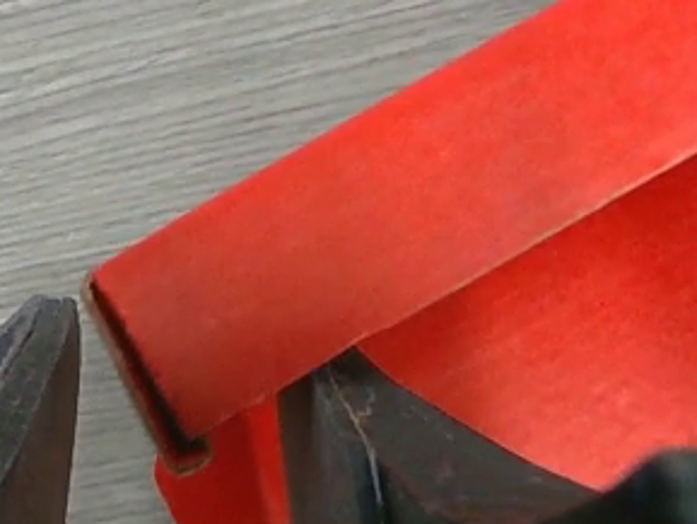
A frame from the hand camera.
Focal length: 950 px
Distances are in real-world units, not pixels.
line length the spot at (x=83, y=121) to the spot at (x=338, y=119): 6 cm.
line length the spot at (x=30, y=281) to the spot at (x=68, y=370): 7 cm.
line length the spot at (x=370, y=6) to the spot at (x=32, y=18): 8 cm.
distance camera to the spot at (x=32, y=18): 21 cm.
the spot at (x=338, y=119) z-depth: 20 cm.
the spot at (x=83, y=121)/the spot at (x=68, y=370) farther from lens: The spot at (x=83, y=121).
